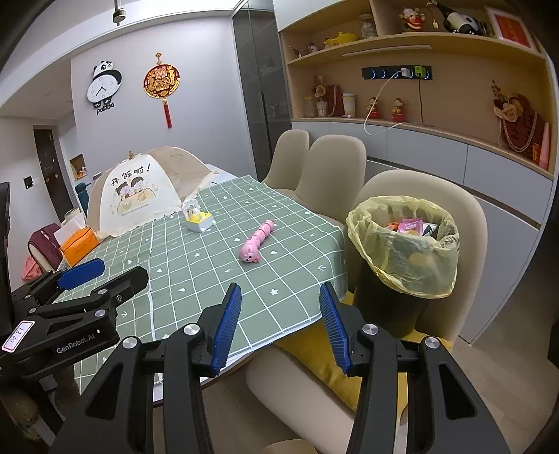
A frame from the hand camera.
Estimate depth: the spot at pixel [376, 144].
96.6 cm
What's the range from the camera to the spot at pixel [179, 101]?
168.2 cm
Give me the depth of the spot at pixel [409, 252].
30.0 cm
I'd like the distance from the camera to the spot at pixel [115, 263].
47.5 cm
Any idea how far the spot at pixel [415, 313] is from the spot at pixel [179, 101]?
237.6 cm
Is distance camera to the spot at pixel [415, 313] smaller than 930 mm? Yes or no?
Yes
